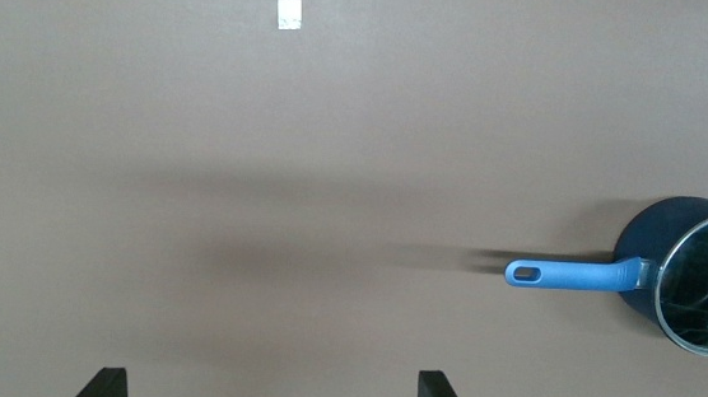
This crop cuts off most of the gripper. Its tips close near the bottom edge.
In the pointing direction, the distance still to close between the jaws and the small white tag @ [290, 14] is 38.9 centimeters.
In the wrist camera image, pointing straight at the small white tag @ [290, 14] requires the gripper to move up.
